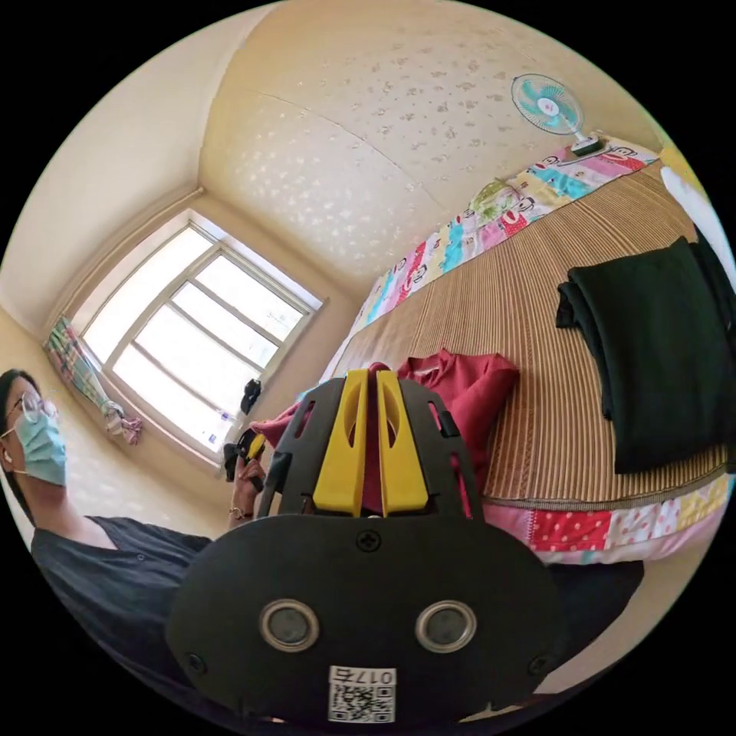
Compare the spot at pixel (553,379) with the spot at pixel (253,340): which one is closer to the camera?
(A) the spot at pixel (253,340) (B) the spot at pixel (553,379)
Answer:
(B) the spot at pixel (553,379)
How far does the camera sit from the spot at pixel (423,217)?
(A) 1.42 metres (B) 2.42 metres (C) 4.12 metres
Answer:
(A) 1.42 metres
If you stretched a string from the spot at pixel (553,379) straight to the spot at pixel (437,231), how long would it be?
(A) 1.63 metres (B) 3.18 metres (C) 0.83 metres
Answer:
(A) 1.63 metres
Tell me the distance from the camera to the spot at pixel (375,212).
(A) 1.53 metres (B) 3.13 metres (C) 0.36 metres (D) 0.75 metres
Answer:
(A) 1.53 metres
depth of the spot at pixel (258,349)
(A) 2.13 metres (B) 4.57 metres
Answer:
(A) 2.13 metres
